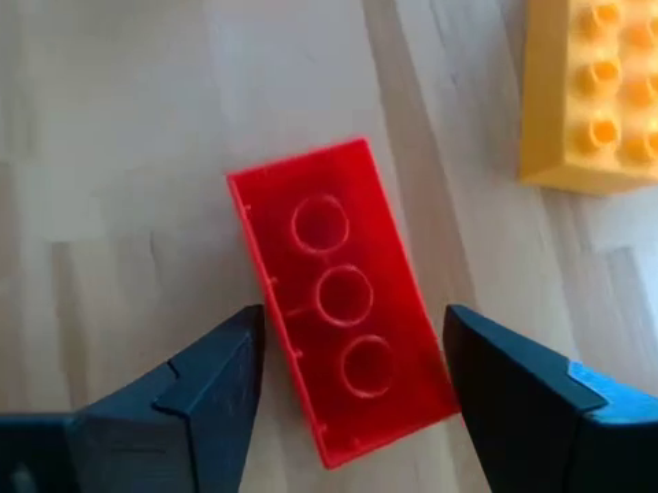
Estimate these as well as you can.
1. A person stands opposite the camera, facing it. Is 'reach left from the yellow block @ (x=595, y=89)' the right advice for getting the red block @ (x=342, y=296)?
no
2. Once the picture is given a quarter turn to the right, is the yellow block @ (x=595, y=89) positioned lower or higher than the red block @ (x=342, y=296)?
lower
